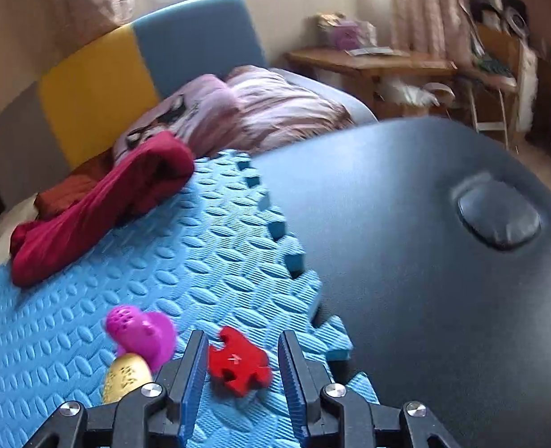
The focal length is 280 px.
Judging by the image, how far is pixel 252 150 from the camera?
473 mm

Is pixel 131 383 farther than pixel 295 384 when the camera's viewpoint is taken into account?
Yes

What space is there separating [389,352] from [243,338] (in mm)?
103

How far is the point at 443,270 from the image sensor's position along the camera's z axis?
21.2cm

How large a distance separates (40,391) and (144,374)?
149mm

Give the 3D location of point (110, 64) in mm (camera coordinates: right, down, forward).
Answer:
(-495, -537, 653)

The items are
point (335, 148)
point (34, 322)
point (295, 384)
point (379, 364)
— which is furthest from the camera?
point (335, 148)

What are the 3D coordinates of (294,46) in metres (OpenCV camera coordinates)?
(0.109, -0.818, 1.068)

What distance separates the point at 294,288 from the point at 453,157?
1.089ft

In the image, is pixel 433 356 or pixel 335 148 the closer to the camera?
pixel 433 356

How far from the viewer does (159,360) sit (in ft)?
0.561

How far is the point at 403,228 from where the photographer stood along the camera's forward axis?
24.4 cm

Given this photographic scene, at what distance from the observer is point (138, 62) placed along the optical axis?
0.682 metres

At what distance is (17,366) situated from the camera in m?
0.171

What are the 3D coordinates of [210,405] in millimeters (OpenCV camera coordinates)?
(-40, 117, 146)

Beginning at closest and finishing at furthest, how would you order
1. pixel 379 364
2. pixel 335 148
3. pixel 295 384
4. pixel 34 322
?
pixel 295 384
pixel 379 364
pixel 34 322
pixel 335 148

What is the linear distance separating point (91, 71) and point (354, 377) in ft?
3.283

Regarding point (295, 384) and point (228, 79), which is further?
point (228, 79)

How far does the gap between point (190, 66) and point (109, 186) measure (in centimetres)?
65.7

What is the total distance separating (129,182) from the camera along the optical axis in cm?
27.8

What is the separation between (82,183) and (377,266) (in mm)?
690

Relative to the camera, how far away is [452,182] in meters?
0.311

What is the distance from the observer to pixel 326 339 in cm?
17.2
